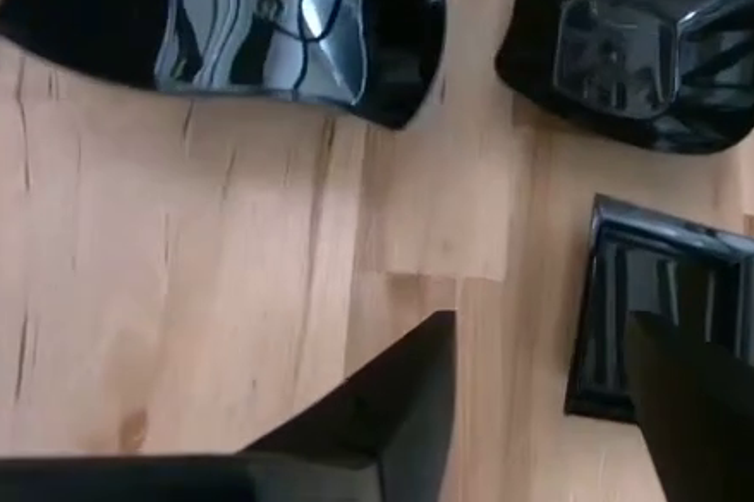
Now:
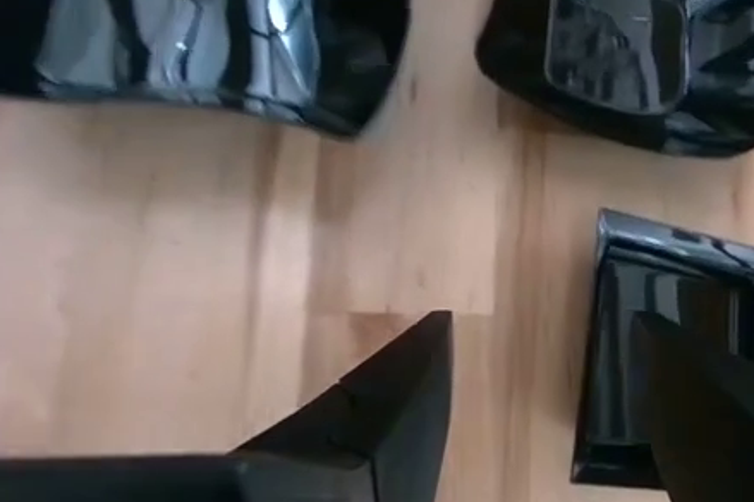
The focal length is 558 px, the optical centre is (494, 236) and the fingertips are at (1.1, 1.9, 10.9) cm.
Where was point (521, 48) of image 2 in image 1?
[532, 61]
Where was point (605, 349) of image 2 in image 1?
[594, 315]
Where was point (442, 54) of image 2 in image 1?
[467, 63]
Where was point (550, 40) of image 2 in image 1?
[559, 55]
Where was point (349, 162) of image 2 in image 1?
[390, 149]
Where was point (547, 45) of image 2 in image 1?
[555, 60]
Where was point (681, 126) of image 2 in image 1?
[664, 128]
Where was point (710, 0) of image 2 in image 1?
[694, 23]
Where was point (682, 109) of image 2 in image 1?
[668, 113]
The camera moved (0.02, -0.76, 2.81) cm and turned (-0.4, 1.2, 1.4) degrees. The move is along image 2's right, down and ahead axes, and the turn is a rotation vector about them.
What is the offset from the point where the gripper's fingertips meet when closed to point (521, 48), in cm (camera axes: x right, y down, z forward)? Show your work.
Same point in image 1: (532, 61)
Lens distortion: small
Corrected for the turn = (532, 61) rotated by (0.4, -1.2, -1.4) degrees = (516, 56)
Disparity in y = 56 - 48 = 8 px, too small to triangulate
Estimated depth ≈ 13.2 cm
Right of the camera = (x - centre x) * depth / focal length = (521 - 494) * 13.2 / 558 = 0.6 cm
Down from the camera = (y - centre y) * depth / focal length = (48 - 236) * 13.2 / 558 = -4.4 cm
From the fingertips = (right, down, depth) - fingertips = (0.6, -4.4, 13.2) - (1.1, 1.9, 10.9) = (-0.5, -6.3, 2.3) cm
Would the fingertips close on that exact spot? no
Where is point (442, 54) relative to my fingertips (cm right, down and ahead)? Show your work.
Same point in image 1: (467, 63)
Lens distortion: small
Corrected for the turn = (467, 63) rotated by (0.4, -1.2, -1.4) degrees = (451, 59)
Disparity in x = 451 - 442 = 9 px, too small to triangulate
Estimated depth ≈ 14.7 cm
Right of the camera = (x - centre x) * depth / focal length = (442 - 494) * 14.7 / 558 = -1.4 cm
Down from the camera = (y - centre y) * depth / focal length = (54 - 236) * 14.7 / 558 = -4.8 cm
From the fingertips = (right, down, depth) - fingertips = (-1.4, -4.8, 14.7) - (1.1, 1.9, 10.9) = (-2.5, -6.7, 3.8) cm
Would the fingertips close on that exact spot? no
